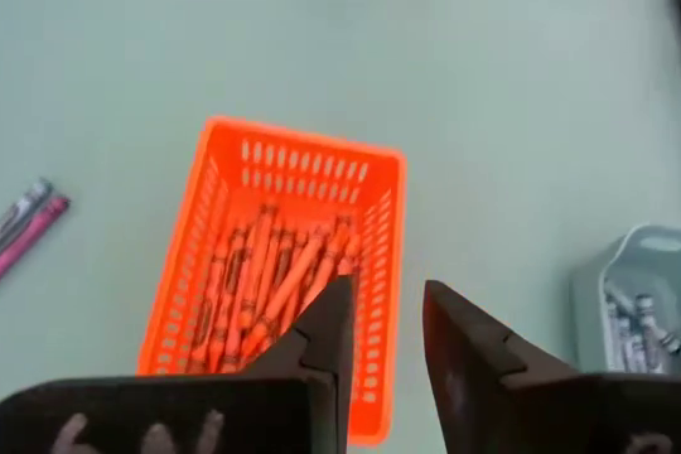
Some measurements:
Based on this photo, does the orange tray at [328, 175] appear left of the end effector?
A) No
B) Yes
B)
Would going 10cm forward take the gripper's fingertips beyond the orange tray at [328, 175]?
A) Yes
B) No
B)
